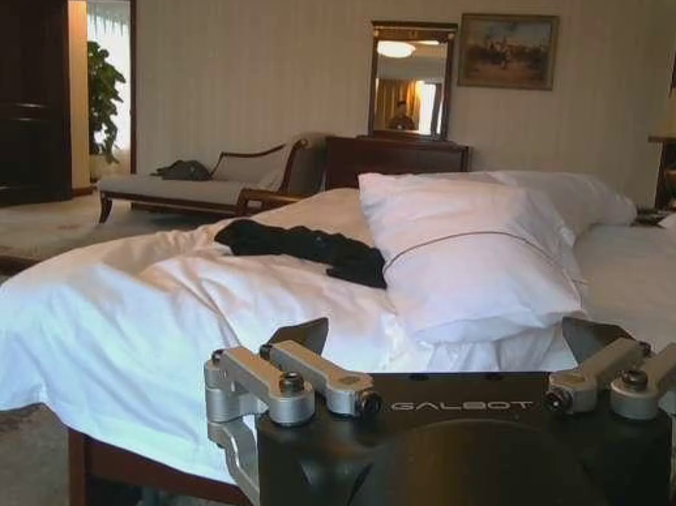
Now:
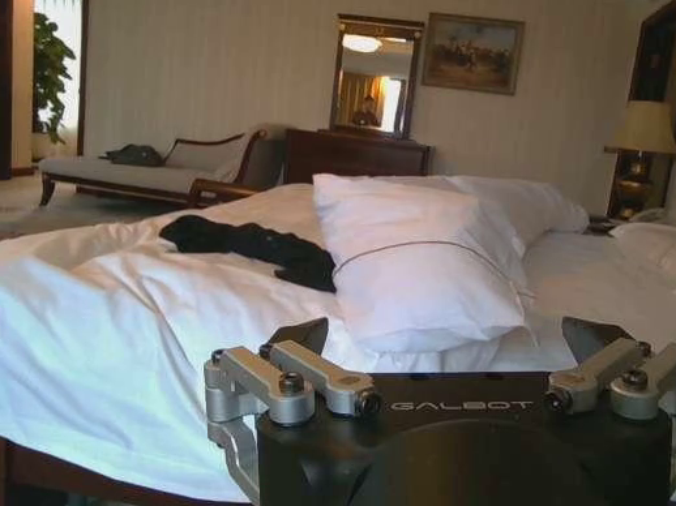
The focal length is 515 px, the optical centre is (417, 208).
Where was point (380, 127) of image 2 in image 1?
[417, 130]
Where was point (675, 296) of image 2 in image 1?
out of view
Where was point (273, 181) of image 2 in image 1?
[315, 189]
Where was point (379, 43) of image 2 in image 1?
[412, 48]
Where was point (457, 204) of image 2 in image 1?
[504, 195]
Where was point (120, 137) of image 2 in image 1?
[170, 154]
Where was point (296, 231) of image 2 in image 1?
[344, 231]
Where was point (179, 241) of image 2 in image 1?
[233, 245]
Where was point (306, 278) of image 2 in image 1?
[356, 275]
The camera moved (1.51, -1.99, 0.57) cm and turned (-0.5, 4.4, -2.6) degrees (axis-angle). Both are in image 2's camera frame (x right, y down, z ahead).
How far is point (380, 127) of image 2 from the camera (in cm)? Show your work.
Same point in image 1: (417, 130)
Lens distortion: small
Corrected for the turn = (417, 130) rotated by (0.5, -4.4, 2.6) degrees = (381, 124)
Disparity in y = 124 - 127 = -3 px, too small to triangulate
Depth by eye ≈ 432.2 cm
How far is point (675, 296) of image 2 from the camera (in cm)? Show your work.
Same point in image 1: out of view, so can't triangulate
Depth by eye ≈ 151.1 cm
